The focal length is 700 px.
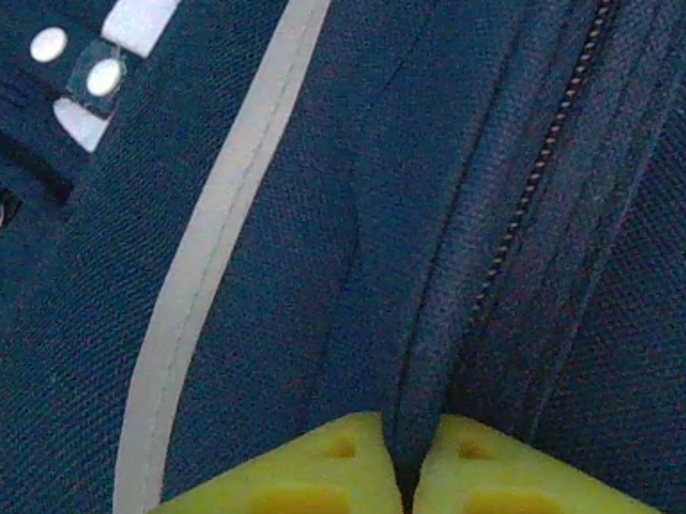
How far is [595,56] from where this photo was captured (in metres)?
0.08

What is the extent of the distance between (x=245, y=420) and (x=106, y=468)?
0.03 meters

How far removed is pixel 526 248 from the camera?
8.4cm

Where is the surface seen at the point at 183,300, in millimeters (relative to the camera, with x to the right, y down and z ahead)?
(-26, 7, 117)

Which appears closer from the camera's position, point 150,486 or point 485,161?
point 485,161

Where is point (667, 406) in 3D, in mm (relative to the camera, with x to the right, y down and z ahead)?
(39, 18, 83)

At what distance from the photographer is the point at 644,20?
80 mm

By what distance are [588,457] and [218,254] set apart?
6.4cm

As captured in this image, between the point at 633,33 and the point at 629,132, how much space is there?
0.48 inches

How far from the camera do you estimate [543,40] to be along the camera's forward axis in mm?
78

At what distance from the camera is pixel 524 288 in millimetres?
85

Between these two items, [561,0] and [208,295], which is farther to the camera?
[208,295]

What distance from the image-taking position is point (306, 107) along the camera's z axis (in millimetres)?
112

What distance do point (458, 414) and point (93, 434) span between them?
0.06 meters

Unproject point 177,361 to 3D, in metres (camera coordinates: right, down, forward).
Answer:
(-0.026, 0.017, 0.116)

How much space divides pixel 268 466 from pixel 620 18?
0.07 meters

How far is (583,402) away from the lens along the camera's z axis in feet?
0.28

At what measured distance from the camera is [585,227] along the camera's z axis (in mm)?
83

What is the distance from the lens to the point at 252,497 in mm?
72
